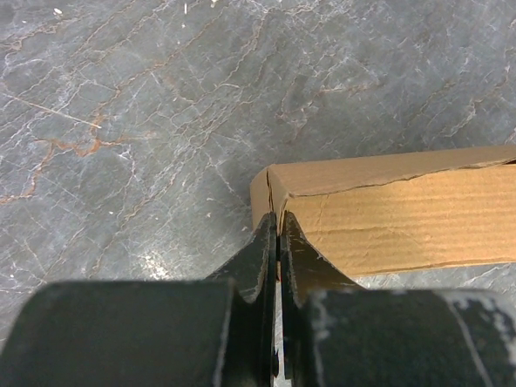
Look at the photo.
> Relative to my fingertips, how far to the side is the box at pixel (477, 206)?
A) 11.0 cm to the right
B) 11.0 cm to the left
A
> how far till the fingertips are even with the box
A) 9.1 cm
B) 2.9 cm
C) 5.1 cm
B
